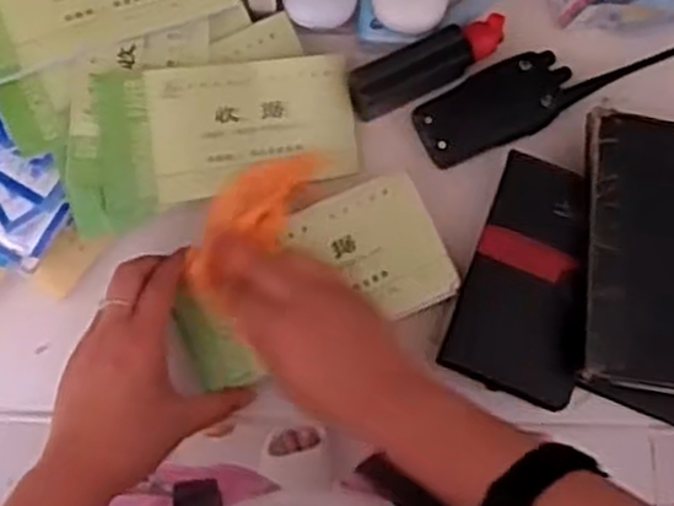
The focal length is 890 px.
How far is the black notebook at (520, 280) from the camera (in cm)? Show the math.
Opposite edges: (576, 172), (498, 391)
Physical size ~ 15.4 cm
Apparent size = sqrt((576 - 498)**2 + (391 - 172)**2) = 232 px
Depth = focal length * physical size / apparent size = 890 * 15.4 / 232 = 59.1 cm
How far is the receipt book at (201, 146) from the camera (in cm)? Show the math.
Opposite edges: (63, 165), (351, 101)
Physical size ~ 19.8 cm
Apparent size = sqrt((351 - 63)**2 + (165 - 101)**2) = 295 px
Depth = focal length * physical size / apparent size = 890 * 19.8 / 295 = 59.7 cm
